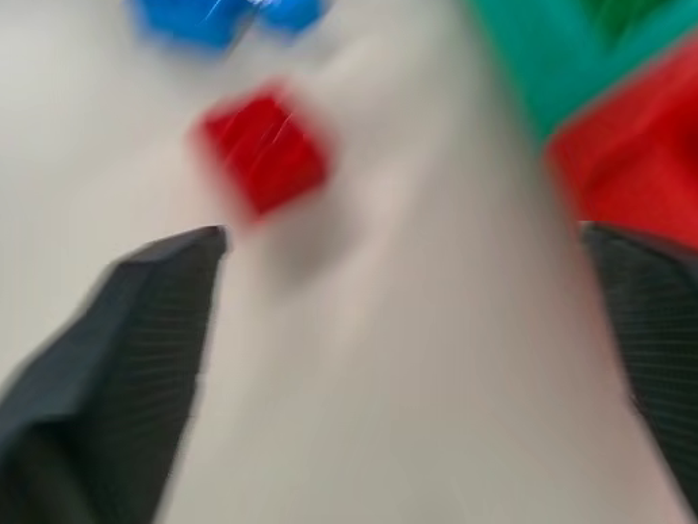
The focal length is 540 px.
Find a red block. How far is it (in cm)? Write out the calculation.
Position in the image: (259, 138)
Endpoints: (237, 102), (297, 197)
Size in the image = √((297 − 237)² + (197 − 102)²) = 112 px
True size ≈ 3.3 cm
Depth = focal length × true size / size in the image = 540 × 3.3 / 112 = 15.9 cm
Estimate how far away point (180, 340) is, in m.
0.078
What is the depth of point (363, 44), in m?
0.214
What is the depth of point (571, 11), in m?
0.154
